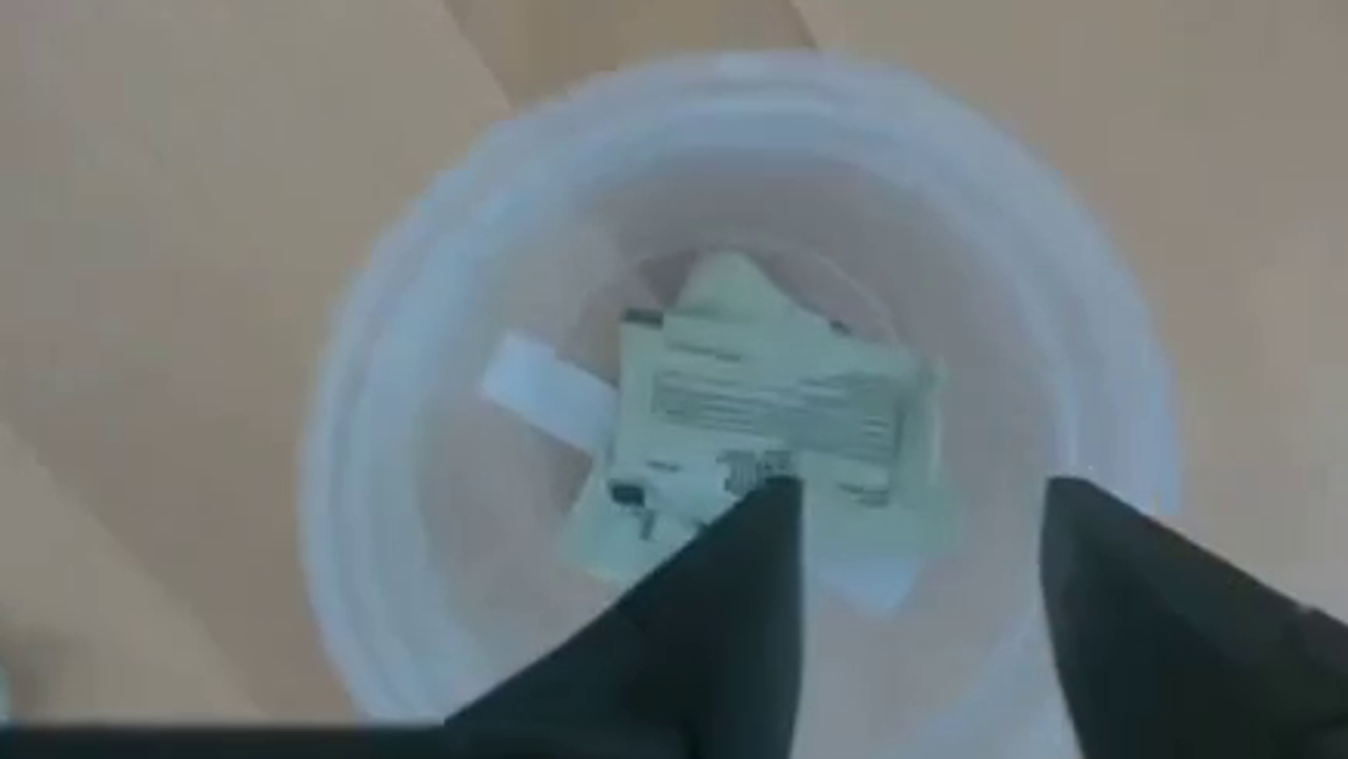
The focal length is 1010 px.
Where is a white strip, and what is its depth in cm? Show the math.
Pixel: (538, 384)
Endpoints: (493, 358), (610, 428)
Span in the image = sqrt((610 - 493)^2 + (428 - 358)^2) = 136 px
Actual span ≈ 2.2 cm
Depth = focal length * actual span / span in the image = 1010 * 2.2 / 136 = 16.3 cm
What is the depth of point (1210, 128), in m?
0.184
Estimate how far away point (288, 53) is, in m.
0.156
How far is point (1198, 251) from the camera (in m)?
0.186
